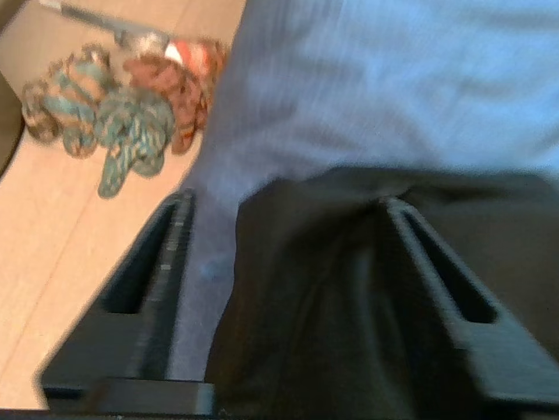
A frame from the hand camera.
Along the viewing direction, how far away is point (462, 158)? Answer: Approx. 0.200 m.
point (282, 91) or point (226, 221) nearer to camera Answer: Point (226, 221).
Which is nearer to the camera, would you say: point (170, 74) or point (420, 152)? Answer: Point (420, 152).
Estimate the distance from the camera to point (281, 40). Answer: Approx. 0.233 m.
From the camera, how far is point (356, 27)? Answer: Approx. 0.231 m.
Measure point (282, 91) to point (170, 74), straight line. Answer: Approx. 0.750 m.
I'm wondering how far point (226, 221) is from point (356, 27). Answer: Approx. 0.146 m.
